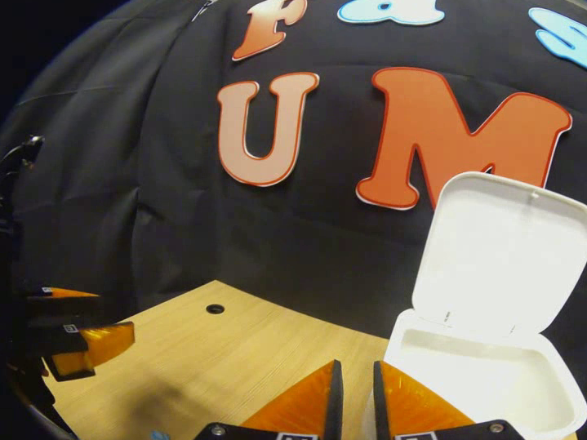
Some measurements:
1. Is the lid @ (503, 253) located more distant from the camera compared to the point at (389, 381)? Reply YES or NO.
YES.
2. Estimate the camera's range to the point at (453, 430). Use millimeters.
43 millimeters.
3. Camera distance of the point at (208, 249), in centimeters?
78.0 centimeters.
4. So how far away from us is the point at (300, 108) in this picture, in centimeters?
47.2 centimeters.
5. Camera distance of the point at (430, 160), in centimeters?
36.5 centimeters.
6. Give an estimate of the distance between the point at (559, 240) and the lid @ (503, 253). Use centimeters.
6.6 centimeters.
